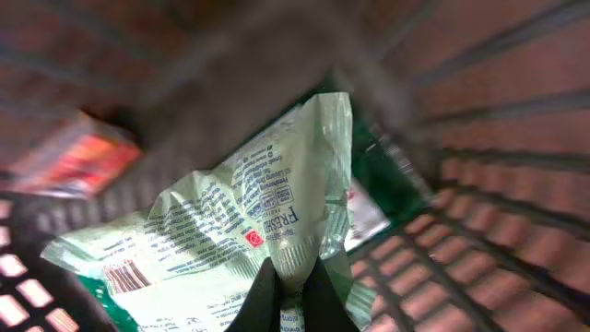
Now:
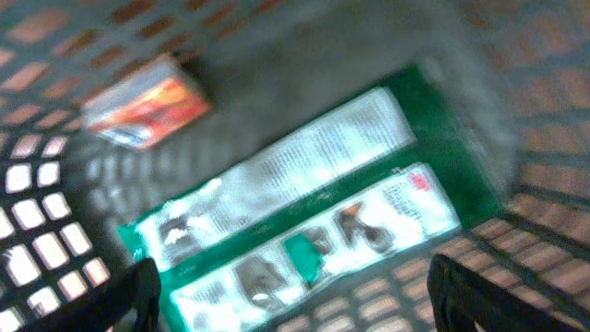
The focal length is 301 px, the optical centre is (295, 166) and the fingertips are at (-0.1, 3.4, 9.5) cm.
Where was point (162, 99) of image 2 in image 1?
[87, 154]
